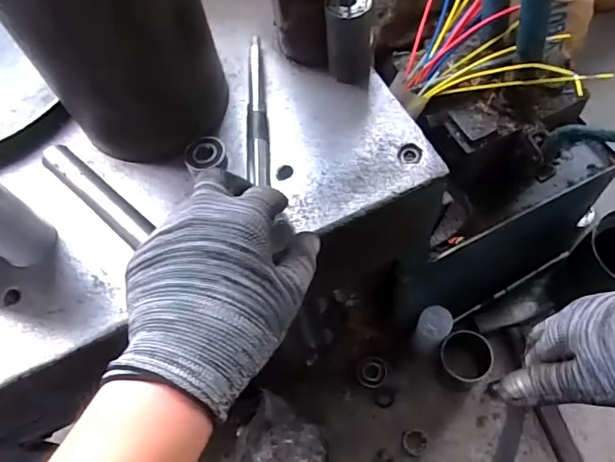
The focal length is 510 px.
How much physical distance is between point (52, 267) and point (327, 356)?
453mm

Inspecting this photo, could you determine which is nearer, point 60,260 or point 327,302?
point 60,260

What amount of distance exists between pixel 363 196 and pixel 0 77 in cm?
34.8

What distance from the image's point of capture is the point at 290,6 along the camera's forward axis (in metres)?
0.434

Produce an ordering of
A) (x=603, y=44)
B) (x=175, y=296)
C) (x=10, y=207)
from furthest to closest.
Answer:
(x=603, y=44) > (x=10, y=207) > (x=175, y=296)

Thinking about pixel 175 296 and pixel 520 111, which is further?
pixel 520 111

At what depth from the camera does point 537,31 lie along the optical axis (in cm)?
45.4

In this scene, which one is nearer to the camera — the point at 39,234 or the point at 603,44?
the point at 39,234

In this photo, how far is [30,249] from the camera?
0.395 metres

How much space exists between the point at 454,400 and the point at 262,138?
0.507 meters

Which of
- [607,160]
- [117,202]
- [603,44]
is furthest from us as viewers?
[603,44]

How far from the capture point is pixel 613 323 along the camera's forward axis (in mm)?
319

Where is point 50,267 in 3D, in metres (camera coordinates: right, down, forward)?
(-0.199, 0.029, 0.400)

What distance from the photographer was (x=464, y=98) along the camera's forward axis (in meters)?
0.545

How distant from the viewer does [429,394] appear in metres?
0.734

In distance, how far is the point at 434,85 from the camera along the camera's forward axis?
1.714 feet

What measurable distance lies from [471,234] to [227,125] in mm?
307

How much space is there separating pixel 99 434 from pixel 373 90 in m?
0.343

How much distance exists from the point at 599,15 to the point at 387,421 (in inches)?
40.32

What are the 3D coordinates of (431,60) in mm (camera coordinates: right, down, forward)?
(133, -182, 537)

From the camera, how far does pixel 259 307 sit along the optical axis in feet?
0.928

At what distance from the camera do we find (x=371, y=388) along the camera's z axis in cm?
74.2

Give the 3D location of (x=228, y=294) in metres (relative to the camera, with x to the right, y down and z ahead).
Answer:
(-0.043, 0.034, 0.278)
